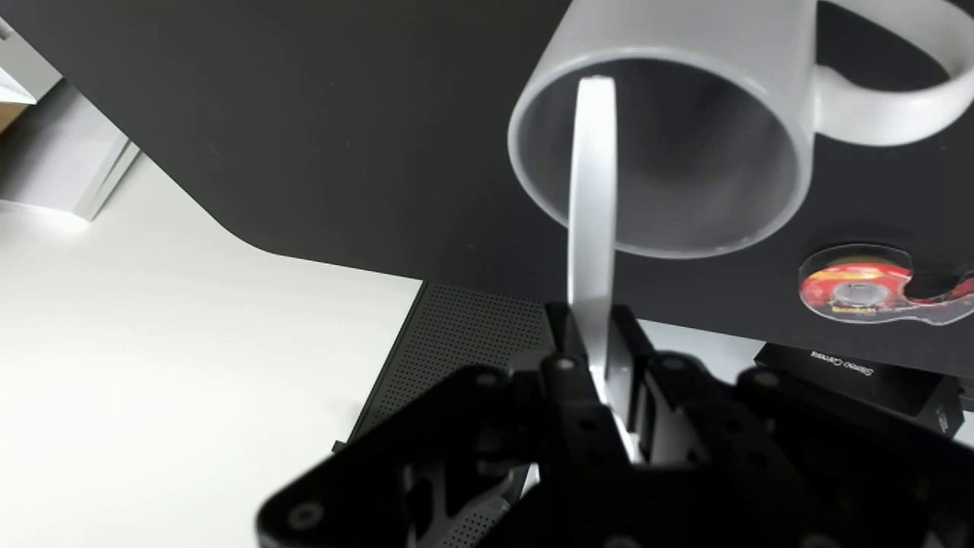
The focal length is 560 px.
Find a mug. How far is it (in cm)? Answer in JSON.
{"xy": [728, 97], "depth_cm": 20.9}
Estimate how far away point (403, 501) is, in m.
0.090
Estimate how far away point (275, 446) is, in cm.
111.0
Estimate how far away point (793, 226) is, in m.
0.350
